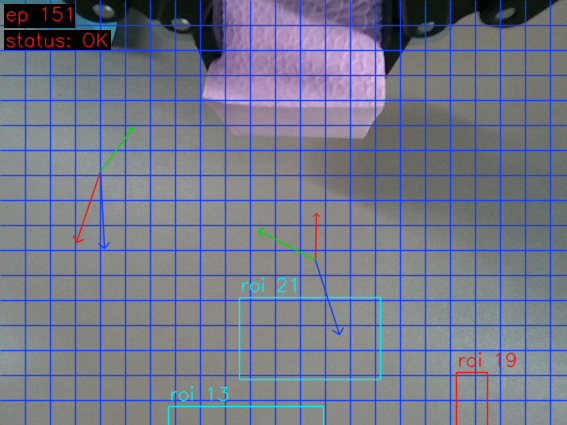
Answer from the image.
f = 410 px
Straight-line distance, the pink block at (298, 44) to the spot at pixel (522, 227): 21.2 cm.
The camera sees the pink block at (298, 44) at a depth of 12.5 cm.
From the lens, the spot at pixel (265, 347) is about 27.1 cm away.
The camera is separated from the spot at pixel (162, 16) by 11.0 cm.
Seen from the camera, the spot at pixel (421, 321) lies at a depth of 26.6 cm.
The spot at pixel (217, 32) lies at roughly 12.8 cm from the camera.
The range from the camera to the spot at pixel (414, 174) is 27.1 cm.
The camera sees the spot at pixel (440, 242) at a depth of 26.8 cm.
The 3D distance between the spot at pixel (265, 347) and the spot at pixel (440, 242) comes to 13.2 cm.
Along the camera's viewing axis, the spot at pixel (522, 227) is 26.6 cm out.
